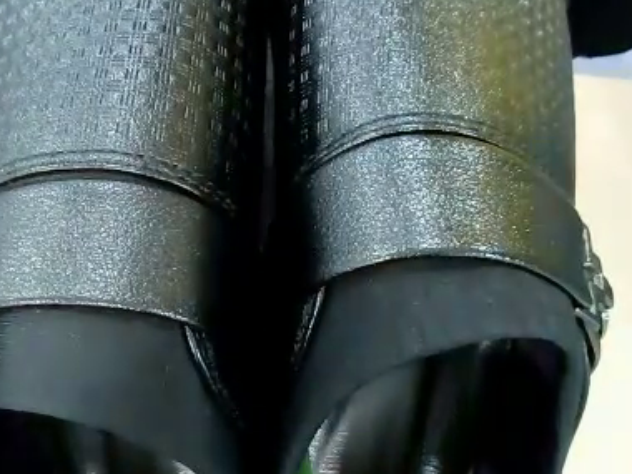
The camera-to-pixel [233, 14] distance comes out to 12 centimetres.
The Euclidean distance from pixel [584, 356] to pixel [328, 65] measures 7 centimetres.
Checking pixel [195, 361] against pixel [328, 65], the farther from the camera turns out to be pixel [328, 65].
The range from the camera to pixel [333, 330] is 10 centimetres.
